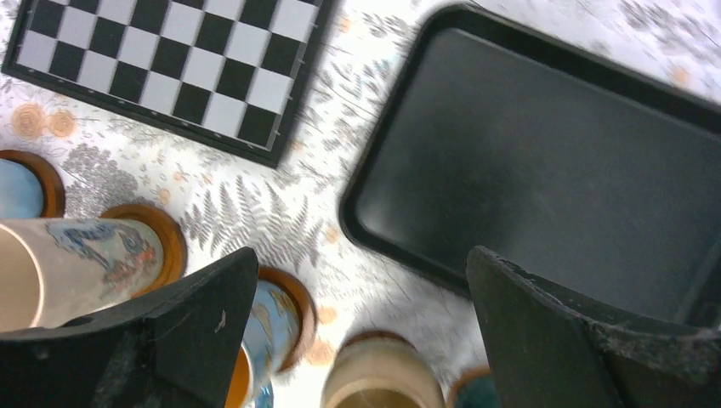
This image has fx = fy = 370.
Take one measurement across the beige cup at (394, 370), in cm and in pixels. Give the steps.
Actual size ≈ 8.2 cm
Edge pixels: (331, 370), (431, 370)
Apparent size = 431 − 331 = 100 px
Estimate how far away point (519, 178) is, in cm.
34.5
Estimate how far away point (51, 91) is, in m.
0.376
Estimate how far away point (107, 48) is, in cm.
36.6
